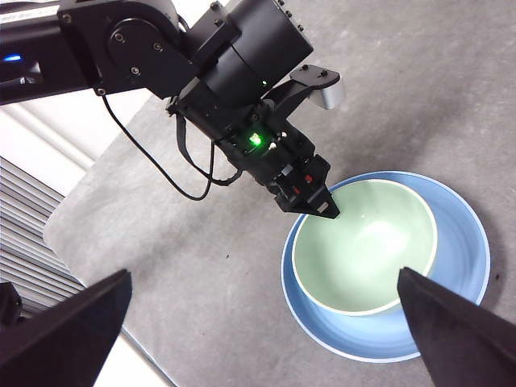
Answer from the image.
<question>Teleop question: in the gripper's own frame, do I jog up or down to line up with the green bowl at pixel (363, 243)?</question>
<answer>Down</answer>
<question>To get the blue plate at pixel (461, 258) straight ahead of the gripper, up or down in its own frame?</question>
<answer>Down</answer>
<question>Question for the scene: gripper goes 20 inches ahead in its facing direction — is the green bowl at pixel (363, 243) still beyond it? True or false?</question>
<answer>False</answer>
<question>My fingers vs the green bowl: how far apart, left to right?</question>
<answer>Right by 4.1 inches</answer>
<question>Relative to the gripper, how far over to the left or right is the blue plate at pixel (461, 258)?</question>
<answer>Right by 7.2 inches</answer>
